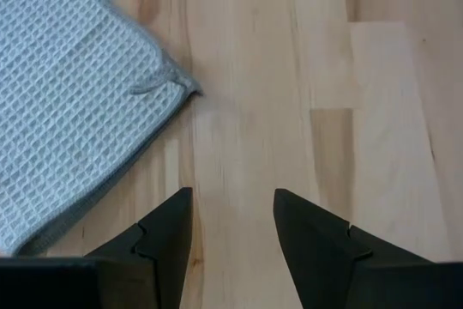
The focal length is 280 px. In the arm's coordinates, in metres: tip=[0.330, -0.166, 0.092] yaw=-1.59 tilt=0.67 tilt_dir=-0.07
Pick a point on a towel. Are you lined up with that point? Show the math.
Towel: at (61, 88)
Spot straight below the gripper: (219, 223)
Offset right in the picture ≈ -0.117 m
Offset up in the picture ≈ 0.097 m
Picture right, in the arm's axes = (cos(yaw), sin(yaw)) = (cos(-1.59), sin(-1.59)) = (-0.019, -1.000)
Picture up, in the arm's axes = (-sin(yaw), cos(yaw)) = (1.000, -0.019)
Move = offset right × picture right + offset up × picture up = -0.117 × (-0.019, -1.000) + 0.097 × (1.000, -0.019) = (0.099, 0.115) m
Goal = tip + move = (0.330, -0.166) + (0.099, 0.115) = (0.429, -0.051) m
Distance to move = √(0.099² + 0.115²) = 0.152 m
Lined up (within 0.02 m)? 0.152 ≥ 0.02, so no
